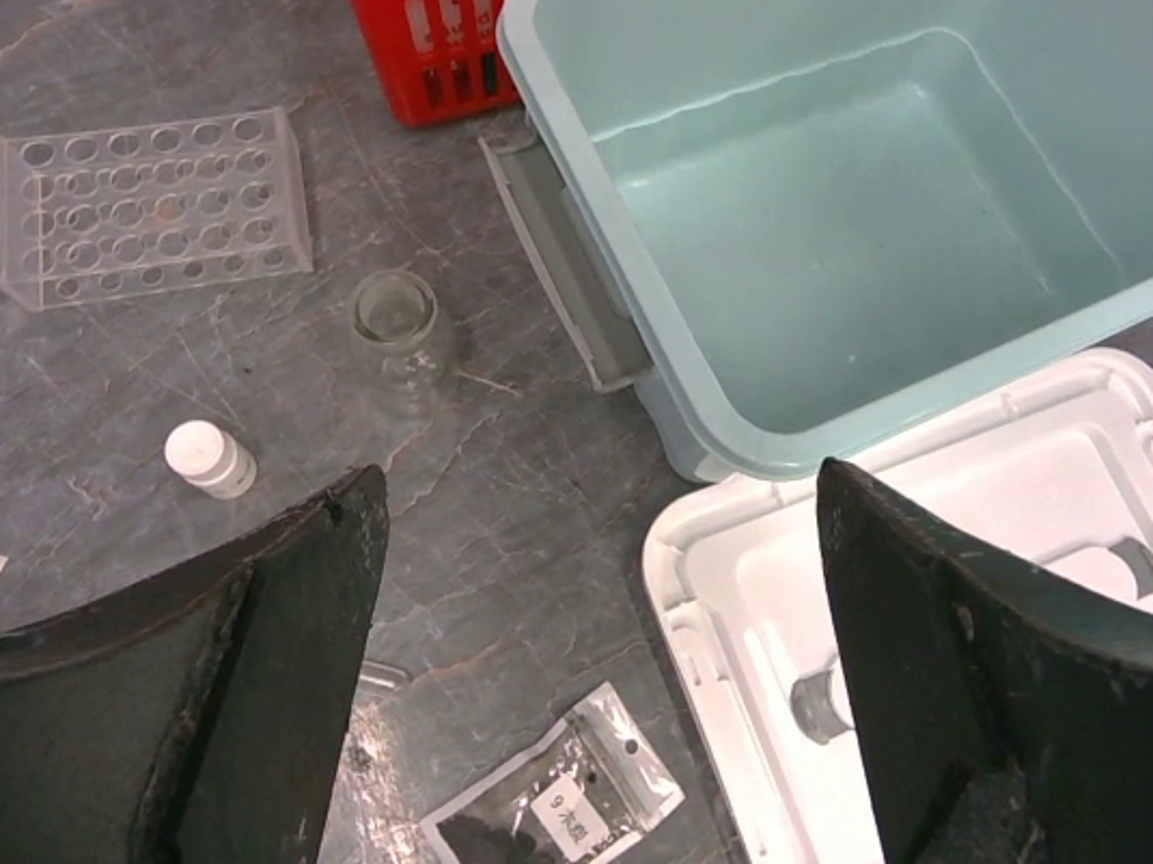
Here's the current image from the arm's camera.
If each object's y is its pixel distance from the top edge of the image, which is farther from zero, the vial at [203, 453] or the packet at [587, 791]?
the packet

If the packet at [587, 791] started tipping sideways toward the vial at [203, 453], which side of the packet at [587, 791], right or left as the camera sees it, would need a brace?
left

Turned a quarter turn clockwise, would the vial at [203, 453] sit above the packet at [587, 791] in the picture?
yes

